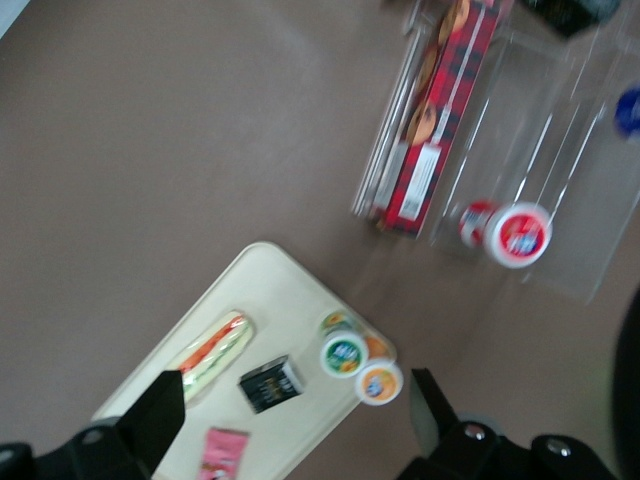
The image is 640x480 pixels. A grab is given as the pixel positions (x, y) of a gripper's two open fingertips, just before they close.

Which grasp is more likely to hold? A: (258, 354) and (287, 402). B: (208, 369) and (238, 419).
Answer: A

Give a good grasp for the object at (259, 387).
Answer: [[259, 352], [282, 405]]

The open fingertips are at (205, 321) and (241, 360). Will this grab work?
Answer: Yes

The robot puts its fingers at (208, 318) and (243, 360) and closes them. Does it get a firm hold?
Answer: Yes

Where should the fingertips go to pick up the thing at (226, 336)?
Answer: [[179, 344], [244, 357]]

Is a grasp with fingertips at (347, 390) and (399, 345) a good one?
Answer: Yes

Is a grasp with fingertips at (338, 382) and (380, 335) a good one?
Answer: Yes

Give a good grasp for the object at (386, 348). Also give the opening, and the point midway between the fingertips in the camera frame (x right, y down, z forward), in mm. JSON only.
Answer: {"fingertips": [[334, 382], [382, 335]], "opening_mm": 87, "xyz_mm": [43, 150, 486]}

